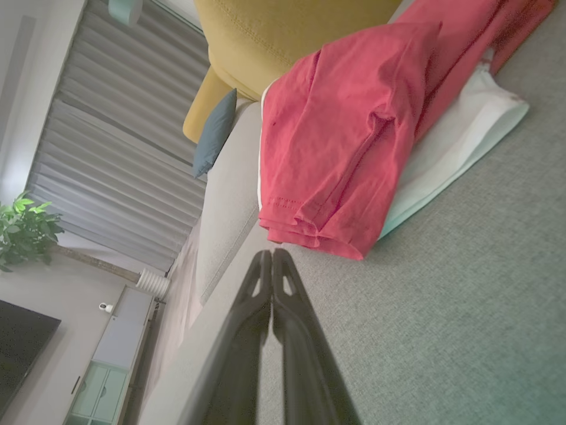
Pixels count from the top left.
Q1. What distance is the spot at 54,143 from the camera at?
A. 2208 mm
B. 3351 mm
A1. B.

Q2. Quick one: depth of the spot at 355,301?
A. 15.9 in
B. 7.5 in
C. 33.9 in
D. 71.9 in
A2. B.

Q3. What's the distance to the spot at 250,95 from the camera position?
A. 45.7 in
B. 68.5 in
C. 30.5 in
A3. B.

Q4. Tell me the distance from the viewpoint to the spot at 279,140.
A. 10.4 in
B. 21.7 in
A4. A.

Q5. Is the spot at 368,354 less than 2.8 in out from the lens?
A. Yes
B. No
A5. B.

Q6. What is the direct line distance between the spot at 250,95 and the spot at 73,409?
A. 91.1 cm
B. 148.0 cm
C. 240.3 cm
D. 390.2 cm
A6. C.

